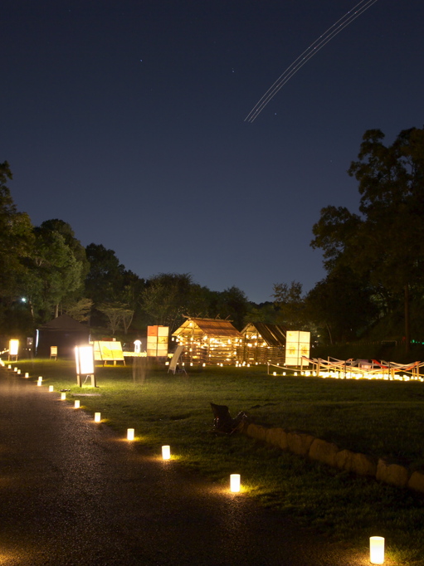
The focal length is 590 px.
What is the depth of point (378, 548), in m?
3.973
